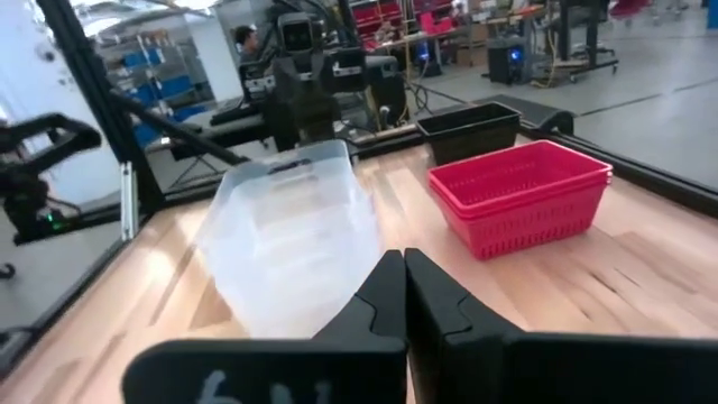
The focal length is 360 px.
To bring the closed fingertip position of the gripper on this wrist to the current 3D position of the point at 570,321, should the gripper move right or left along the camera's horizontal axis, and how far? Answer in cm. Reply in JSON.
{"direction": "right", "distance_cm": 15.3}

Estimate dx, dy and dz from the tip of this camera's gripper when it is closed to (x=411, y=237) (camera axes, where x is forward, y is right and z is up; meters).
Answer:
(0.326, 0.050, -0.021)

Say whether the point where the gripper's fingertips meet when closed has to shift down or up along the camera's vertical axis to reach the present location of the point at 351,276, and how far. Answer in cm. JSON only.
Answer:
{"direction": "down", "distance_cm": 3.8}

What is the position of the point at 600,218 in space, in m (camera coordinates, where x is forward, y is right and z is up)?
(0.393, 0.261, -0.015)

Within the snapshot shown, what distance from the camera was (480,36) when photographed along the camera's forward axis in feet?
13.199

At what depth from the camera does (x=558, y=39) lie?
154.96 inches

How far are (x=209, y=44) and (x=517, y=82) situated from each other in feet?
10.748

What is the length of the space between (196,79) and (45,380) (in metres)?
3.388

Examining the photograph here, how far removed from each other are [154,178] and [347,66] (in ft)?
1.443

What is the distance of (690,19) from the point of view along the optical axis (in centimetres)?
480.4

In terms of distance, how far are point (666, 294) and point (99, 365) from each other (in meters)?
0.505

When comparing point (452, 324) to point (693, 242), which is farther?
point (693, 242)

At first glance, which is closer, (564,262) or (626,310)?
(626,310)

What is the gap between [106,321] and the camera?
407mm

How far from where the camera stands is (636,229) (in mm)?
363

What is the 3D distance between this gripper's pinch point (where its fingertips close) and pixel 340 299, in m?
0.196

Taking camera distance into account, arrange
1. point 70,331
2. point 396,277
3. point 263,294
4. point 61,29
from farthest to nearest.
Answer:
point 61,29
point 70,331
point 263,294
point 396,277

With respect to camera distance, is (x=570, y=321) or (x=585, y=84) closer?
(x=570, y=321)

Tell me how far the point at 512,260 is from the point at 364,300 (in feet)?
1.072

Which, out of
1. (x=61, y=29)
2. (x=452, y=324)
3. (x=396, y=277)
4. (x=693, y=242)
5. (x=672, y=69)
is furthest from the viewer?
(x=672, y=69)

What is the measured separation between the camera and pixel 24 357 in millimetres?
381

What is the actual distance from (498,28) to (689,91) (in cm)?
186.5

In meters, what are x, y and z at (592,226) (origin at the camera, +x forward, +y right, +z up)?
(0.384, 0.247, -0.023)

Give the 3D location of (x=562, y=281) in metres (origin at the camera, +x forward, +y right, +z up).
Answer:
(0.322, 0.180, -0.068)

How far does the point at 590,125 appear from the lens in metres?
2.991

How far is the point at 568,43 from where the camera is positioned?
12.882 ft

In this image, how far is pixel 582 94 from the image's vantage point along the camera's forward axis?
3.668m
